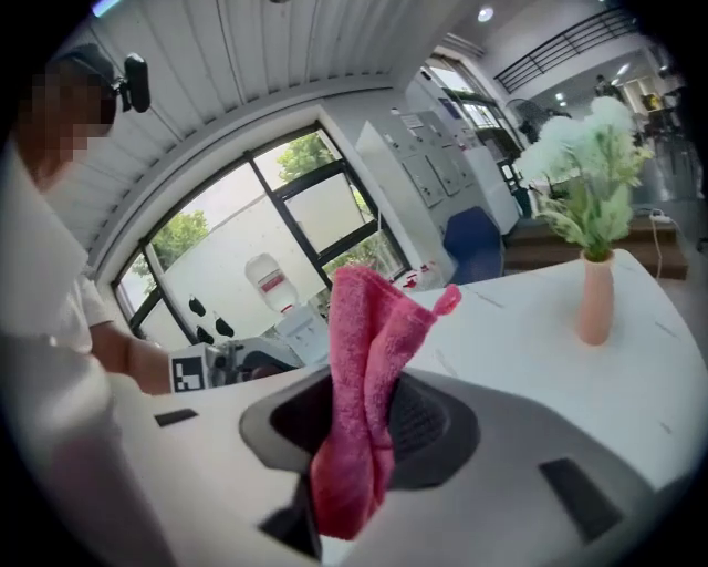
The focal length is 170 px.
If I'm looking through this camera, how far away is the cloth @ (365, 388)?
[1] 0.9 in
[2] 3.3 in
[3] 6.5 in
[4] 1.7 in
[2]
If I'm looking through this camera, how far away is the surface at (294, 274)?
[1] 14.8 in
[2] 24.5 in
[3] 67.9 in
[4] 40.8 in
[3]
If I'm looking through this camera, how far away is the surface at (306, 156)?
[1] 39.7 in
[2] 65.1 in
[2]
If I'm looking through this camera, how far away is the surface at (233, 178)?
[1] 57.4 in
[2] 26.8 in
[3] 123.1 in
[1]
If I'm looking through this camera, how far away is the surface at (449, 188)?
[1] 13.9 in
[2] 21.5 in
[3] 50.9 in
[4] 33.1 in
[3]
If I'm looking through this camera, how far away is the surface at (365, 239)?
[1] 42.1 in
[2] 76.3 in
[2]
